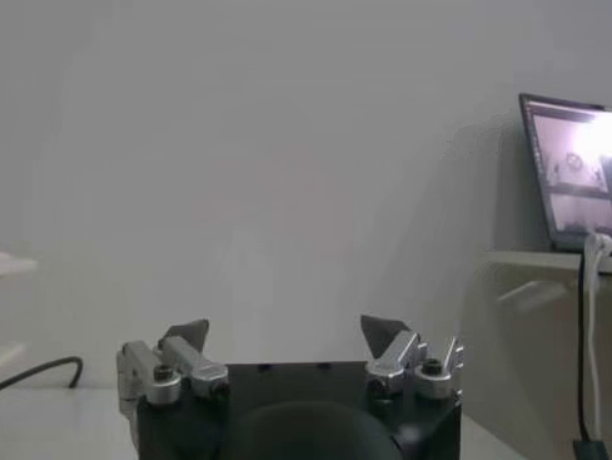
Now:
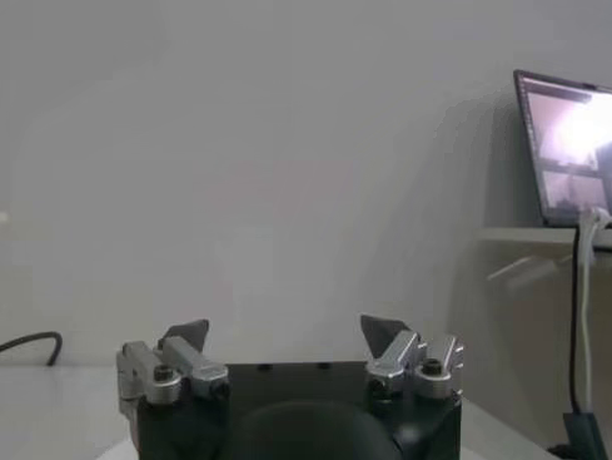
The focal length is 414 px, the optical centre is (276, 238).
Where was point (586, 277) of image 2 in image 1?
[592, 303]
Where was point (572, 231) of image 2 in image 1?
[578, 257]
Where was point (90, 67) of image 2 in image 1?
[109, 104]
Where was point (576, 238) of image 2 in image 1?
[581, 265]
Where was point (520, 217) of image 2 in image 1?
[527, 239]
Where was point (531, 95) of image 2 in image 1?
[537, 118]
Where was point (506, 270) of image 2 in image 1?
[514, 292]
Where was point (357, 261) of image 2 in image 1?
[366, 284]
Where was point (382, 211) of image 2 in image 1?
[390, 234]
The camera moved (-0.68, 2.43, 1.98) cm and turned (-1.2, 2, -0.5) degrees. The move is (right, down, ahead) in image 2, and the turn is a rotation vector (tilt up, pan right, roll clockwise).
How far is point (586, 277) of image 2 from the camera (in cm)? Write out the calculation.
In image 1: (592, 303)
Lens distortion: small
Without the rotation = (592, 303) rotated by (1.2, -2, 0.5) degrees = (568, 295)
Disparity in x = 568 − 586 = -18 px
Pixels from centre = 568 − 276 = 292 px
Depth = (focal length × move right − pixels from centre × move ahead) ÷ disparity = (414 × (-0.68) − 292 × 1.98) ÷ (-18) = (-281.52 − 578.16) ÷ (-18) = -859.68 ÷ (-18) = 47.8 cm
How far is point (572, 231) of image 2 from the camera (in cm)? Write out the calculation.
In image 1: (578, 257)
Lens distortion: small
Without the rotation = (578, 257) rotated by (1.2, -2, 0.5) degrees = (556, 250)
Disparity in y = 250 − 231 = 19 px
Pixels from centre = 250 − 238 = 12 px
Depth = (focal length × move down − pixels from centre × move ahead) ÷ disparity = (414 × 2.43 − 12 × 1.98) ÷ 19 = (1006.02 − 23.76) ÷ 19 = 982.26 ÷ 19 = 51.7 cm
